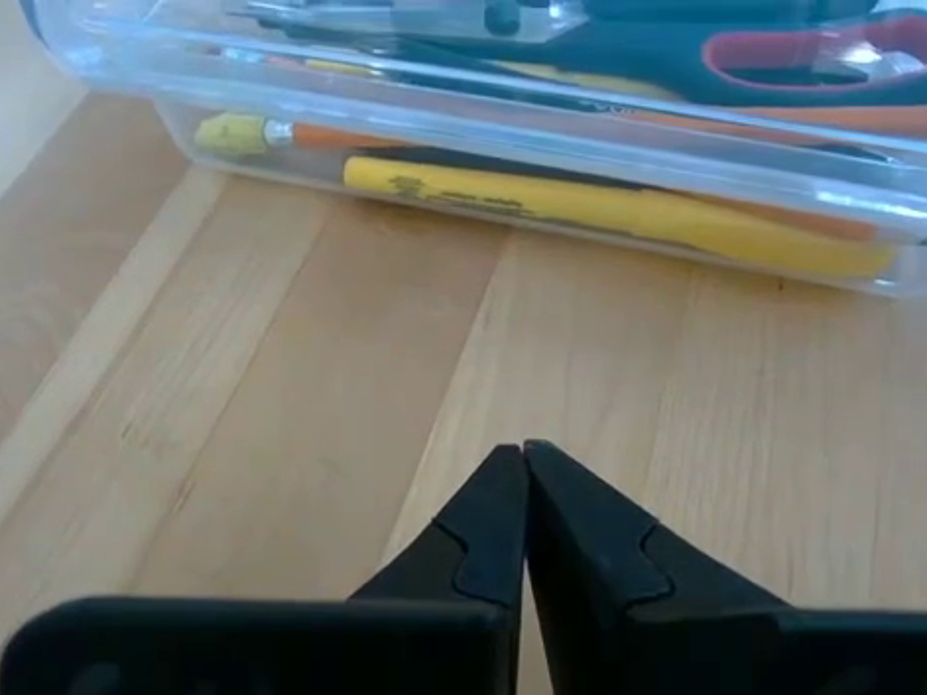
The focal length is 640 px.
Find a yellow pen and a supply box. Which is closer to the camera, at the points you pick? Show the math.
Yellow pen: at (658, 215), depth ≈ 14.4 cm
Supply box: at (802, 138), depth ≈ 12.3 cm
Comparison: 12.3 < 14.4
Closer: supply box
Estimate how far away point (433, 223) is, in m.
0.166
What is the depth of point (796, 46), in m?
0.149
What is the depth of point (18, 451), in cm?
14.2
